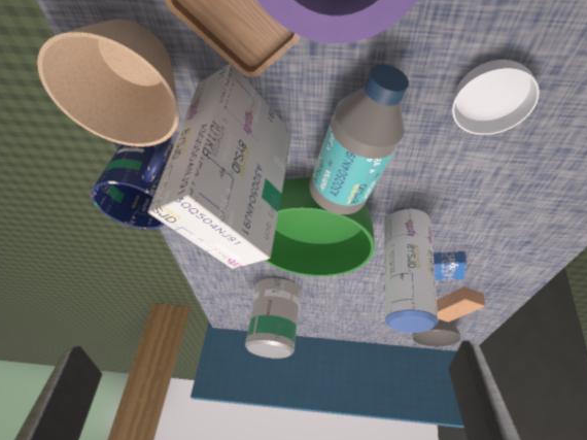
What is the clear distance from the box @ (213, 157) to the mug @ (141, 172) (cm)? 4.3 cm.
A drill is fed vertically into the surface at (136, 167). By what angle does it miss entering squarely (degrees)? 85 degrees.
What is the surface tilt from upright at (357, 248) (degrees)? 9 degrees.
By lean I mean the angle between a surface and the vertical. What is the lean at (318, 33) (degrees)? 90 degrees.
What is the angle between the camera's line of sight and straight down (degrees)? 55 degrees.
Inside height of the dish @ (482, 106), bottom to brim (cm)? 1.3 cm.
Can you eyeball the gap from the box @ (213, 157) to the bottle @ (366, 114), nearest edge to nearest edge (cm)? 2.7 cm.
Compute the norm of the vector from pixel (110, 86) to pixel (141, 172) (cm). 7.6 cm.
